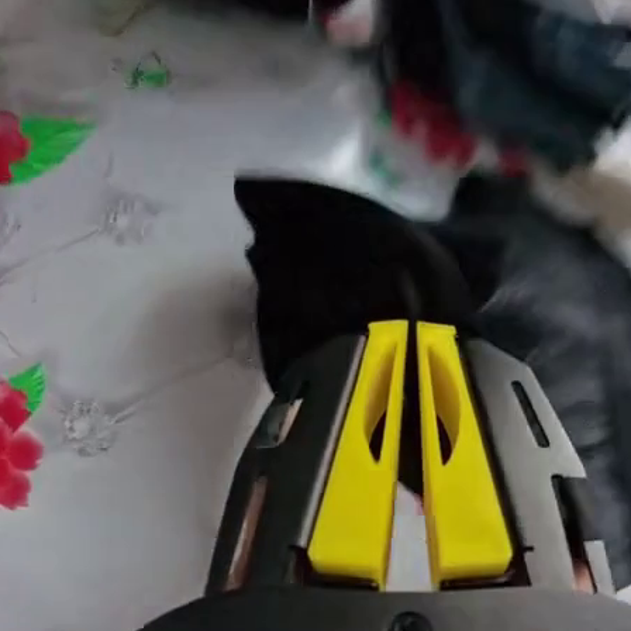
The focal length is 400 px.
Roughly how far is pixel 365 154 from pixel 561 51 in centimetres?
28.0

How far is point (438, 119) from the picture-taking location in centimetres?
47.9

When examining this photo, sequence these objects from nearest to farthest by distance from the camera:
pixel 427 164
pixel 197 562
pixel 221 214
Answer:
1. pixel 197 562
2. pixel 221 214
3. pixel 427 164

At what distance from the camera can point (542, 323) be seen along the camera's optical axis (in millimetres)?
397

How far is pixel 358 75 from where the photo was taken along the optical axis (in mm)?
441

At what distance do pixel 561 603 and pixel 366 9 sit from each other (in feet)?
2.27

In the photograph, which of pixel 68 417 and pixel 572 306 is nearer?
pixel 68 417

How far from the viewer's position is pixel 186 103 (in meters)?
0.33

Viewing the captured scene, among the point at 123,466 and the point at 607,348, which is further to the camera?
the point at 607,348

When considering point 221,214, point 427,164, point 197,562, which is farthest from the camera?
point 427,164

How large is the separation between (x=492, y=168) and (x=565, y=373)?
30.4 centimetres

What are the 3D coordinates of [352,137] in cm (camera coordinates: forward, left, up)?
(40.1, -3.3, 19.1)

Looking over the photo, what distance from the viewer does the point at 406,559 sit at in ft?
0.89

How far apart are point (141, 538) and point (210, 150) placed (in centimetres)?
29.5

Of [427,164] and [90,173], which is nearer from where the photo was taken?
[90,173]

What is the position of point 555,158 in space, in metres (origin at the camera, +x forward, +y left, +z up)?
(0.598, -0.424, 0.297)

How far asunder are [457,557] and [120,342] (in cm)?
25.1

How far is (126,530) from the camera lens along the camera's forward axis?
0.21 metres

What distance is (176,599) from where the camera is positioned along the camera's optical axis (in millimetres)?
206

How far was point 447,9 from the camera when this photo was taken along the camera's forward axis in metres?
0.40

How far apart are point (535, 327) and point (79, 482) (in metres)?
0.44

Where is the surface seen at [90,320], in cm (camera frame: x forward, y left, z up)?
(25.0, 15.2, -0.2)

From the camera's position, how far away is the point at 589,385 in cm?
40.5
